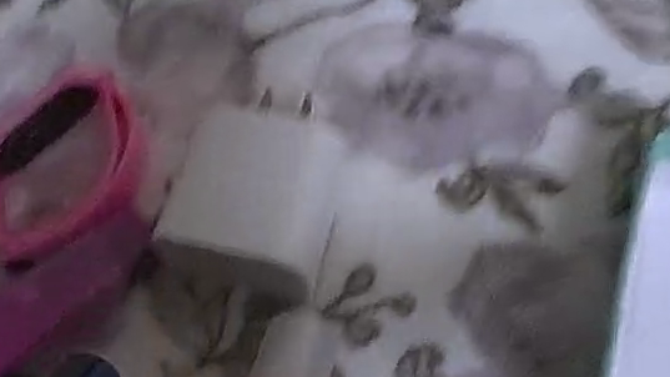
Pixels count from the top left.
Panning which way, right or left, would carry the pink watch out of view before it ever reaches the centre?
Answer: Right.
Claim one: the white charger sits left of the pink watch. Claim two: the white charger sits right of the pink watch. Which claim is false, the second claim or the first claim?
Answer: The first claim.
